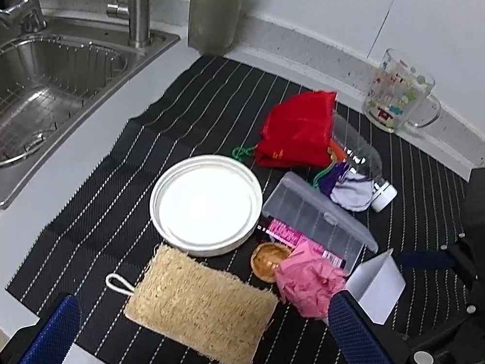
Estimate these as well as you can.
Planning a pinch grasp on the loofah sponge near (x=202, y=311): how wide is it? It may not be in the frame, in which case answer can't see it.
Approximately 6 centimeters.
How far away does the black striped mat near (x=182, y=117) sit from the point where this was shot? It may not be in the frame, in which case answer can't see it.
It's roughly 33 centimeters from the lens.
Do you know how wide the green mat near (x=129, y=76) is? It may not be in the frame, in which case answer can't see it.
can't see it
